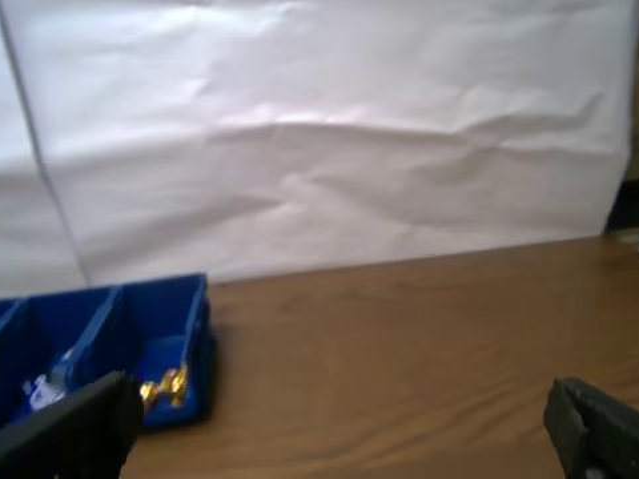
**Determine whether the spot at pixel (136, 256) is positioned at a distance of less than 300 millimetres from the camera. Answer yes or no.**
No

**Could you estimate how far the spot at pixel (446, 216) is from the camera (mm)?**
647 millimetres

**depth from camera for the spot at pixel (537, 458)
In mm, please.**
340 millimetres

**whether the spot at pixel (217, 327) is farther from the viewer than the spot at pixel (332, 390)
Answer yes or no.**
Yes

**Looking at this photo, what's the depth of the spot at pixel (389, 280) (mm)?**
623 millimetres

